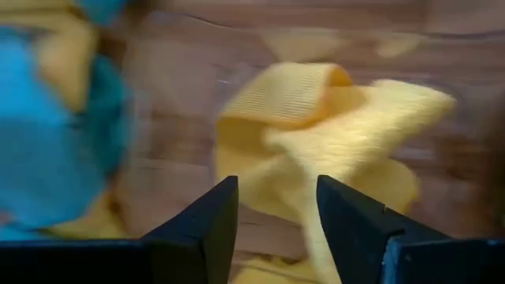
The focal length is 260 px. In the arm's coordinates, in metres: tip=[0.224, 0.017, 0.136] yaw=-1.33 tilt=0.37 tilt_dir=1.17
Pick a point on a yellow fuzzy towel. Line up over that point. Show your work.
Yellow fuzzy towel: at (308, 125)
Where the gripper would land: (304, 153)
Offset right in the image ≈ -0.001 m
Offset up in the image ≈ 0.019 m
Image right, in the arm's axes = (cos(yaw), sin(yaw)) = (cos(-1.33), sin(-1.33)) = (0.238, -0.971)
Image up, in the arm's axes = (-sin(yaw), cos(yaw)) = (0.971, 0.238)
Move = offset right × image right + offset up × image up = -0.001 × (0.238, -0.971) + 0.019 × (0.971, 0.238) = (0.018, 0.005) m
New position = tip + move = (0.224, 0.017) + (0.018, 0.005) = (0.242, 0.022) m
Distance to move = √(0.018² + 0.005²) = 0.019 m
Lined up before the move (within 0.02 m)? 0.019 < 0.02, so yes
